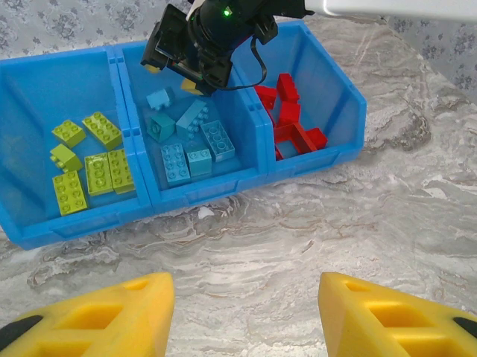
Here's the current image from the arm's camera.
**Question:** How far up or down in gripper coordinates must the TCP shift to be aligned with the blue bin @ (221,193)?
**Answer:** Shift 4.5 inches down.

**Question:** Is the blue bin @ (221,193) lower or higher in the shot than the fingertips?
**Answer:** In the shot, the blue bin @ (221,193) appears higher than the fingertips.

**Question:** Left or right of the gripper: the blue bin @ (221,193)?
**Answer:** Pretty sure it's left.

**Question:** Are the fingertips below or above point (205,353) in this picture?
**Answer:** The fingertips appear above point (205,353) in the picture.

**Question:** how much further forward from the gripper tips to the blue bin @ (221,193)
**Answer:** Close to 10.8 inches.

